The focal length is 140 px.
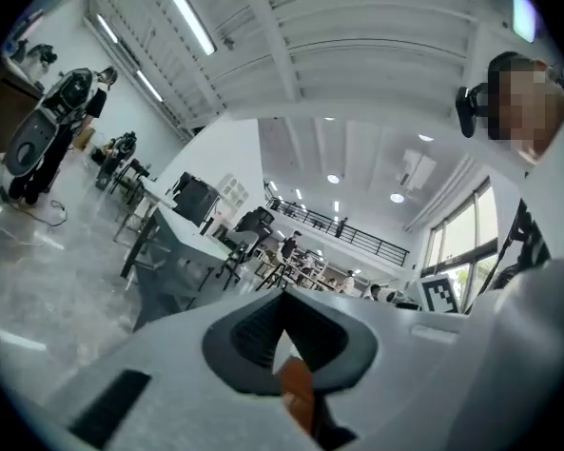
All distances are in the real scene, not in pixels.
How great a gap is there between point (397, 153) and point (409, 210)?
2.73 metres

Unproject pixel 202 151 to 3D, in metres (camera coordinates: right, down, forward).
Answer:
(-1.561, -1.430, 2.384)

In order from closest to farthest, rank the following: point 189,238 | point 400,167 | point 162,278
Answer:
1. point 162,278
2. point 189,238
3. point 400,167

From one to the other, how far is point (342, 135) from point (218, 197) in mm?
4822

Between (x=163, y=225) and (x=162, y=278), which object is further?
(x=163, y=225)

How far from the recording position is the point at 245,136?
3380 millimetres

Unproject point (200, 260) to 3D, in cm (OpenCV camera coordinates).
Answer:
(-52.6, 23.0, 84.6)

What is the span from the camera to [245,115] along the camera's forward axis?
2.08 meters

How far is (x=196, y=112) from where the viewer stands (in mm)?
2852

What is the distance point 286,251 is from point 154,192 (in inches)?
141.90

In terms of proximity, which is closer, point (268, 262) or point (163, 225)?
point (163, 225)

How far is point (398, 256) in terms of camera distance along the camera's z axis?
498.3 centimetres

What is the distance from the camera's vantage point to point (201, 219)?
2.32 metres

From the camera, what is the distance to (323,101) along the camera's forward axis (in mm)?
1366

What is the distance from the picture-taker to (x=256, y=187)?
478.1cm

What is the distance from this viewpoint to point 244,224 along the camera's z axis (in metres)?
1.95

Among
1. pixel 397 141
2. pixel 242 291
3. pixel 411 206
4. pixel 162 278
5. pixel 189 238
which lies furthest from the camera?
pixel 411 206

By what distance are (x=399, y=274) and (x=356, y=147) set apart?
17.195 ft

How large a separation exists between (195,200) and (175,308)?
1.80 meters

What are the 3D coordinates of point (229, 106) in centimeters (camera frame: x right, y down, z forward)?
(-106.2, -242.5, 228.7)

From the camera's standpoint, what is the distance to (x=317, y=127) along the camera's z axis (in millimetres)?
4695

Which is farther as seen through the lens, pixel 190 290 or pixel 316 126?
pixel 316 126

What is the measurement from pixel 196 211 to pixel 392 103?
3059 mm
